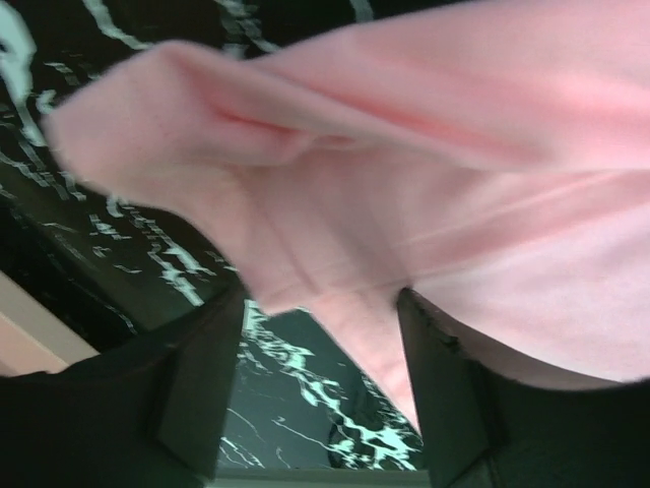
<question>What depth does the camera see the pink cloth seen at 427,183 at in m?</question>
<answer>0.121m</answer>
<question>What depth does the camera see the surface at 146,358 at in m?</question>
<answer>0.079m</answer>
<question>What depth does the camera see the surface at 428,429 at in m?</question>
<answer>0.108m</answer>
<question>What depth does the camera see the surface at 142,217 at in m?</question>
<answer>0.162m</answer>
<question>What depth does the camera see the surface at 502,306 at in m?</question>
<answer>0.143m</answer>
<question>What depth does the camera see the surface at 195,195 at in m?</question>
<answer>0.142m</answer>
